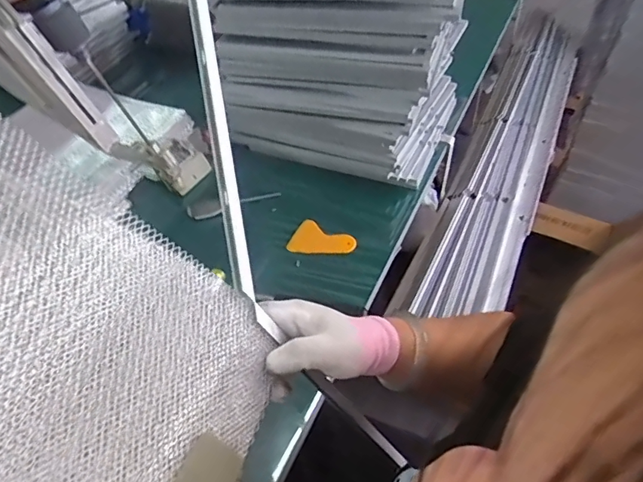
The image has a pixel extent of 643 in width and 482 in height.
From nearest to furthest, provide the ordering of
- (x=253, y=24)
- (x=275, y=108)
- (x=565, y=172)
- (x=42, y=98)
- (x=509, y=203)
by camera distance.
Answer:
1. (x=42, y=98)
2. (x=253, y=24)
3. (x=275, y=108)
4. (x=509, y=203)
5. (x=565, y=172)

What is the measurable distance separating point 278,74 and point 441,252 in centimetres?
57.9

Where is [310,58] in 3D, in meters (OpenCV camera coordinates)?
(-0.016, -0.273, 0.710)

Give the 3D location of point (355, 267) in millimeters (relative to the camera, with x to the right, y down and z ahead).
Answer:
(74, 58, 1040)

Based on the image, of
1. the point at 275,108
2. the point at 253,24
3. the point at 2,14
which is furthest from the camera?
the point at 275,108

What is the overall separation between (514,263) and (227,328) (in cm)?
85.9

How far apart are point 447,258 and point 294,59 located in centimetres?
60.3

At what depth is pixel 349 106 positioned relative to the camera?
0.74m

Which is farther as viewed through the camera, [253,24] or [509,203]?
[509,203]

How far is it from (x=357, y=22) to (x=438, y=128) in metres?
0.30

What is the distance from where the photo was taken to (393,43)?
661 mm

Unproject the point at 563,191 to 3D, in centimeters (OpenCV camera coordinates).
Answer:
(80.1, -16.3, 157.5)

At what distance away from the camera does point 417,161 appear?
2.750 feet

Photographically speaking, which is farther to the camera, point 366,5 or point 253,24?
point 253,24

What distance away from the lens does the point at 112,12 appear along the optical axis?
1.11 metres

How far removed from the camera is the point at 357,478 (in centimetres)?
71.4

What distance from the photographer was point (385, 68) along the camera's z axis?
672 mm

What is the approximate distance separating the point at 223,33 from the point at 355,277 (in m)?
0.57

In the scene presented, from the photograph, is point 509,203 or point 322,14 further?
point 509,203

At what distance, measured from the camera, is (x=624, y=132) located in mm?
1383

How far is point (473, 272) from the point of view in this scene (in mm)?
1108

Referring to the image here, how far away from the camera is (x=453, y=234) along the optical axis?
1062 mm

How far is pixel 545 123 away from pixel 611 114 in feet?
1.35
